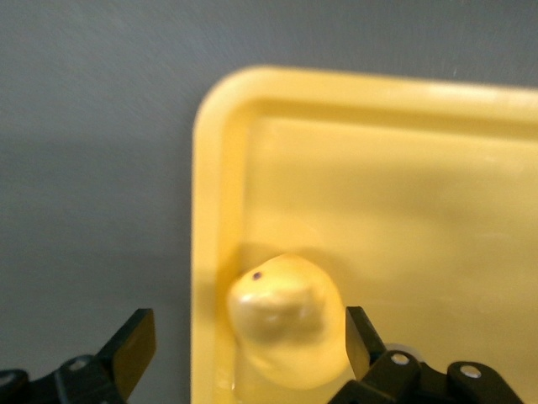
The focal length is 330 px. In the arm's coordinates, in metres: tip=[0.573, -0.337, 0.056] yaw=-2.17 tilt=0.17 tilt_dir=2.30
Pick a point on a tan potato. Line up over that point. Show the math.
Tan potato: pixel (287, 324)
Going straight down, the gripper lands at: (254, 308)
Error right in the image ≈ 0.019 m
Error up in the image ≈ -0.006 m
Image right, in the arm's axes = (cos(yaw), sin(yaw)) = (cos(-2.17), sin(-2.17)) = (-0.564, -0.826)
Image up, in the arm's axes = (-sin(yaw), cos(yaw)) = (0.826, -0.564)
Move = error right × image right + error up × image up = 0.019 × (-0.564, -0.826) + (-0.006) × (0.826, -0.564) = (-0.016, -0.012) m
Target = tip + move = (0.573, -0.337) + (-0.016, -0.012) = (0.557, -0.349) m
Distance to move = √((-0.016)² + (-0.012)²) = 0.02000 m
Already lined up (within 0.02 m)? 0.02000 ≥ 0.02, so no
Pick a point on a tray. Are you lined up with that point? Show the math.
Tray: pixel (403, 211)
Going straight down, the gripper lands at: (254, 308)
Error right in the image ≈ 0.093 m
Error up in the image ≈ 0.045 m
Image right, in the arm's axes = (cos(yaw), sin(yaw)) = (cos(-2.17), sin(-2.17)) = (-0.564, -0.826)
Image up, in the arm's axes = (-sin(yaw), cos(yaw)) = (0.826, -0.564)
Move = error right × image right + error up × image up = 0.093 × (-0.564, -0.826) + 0.045 × (0.826, -0.564) = (-0.015, -0.102) m
Target = tip + move = (0.573, -0.337) + (-0.015, -0.102) = (0.558, -0.439) m
Distance to move = √((-0.015)² + (-0.102)²) = 0.103 m
Lined up (within 0.02 m)? 0.103 ≥ 0.02, so no
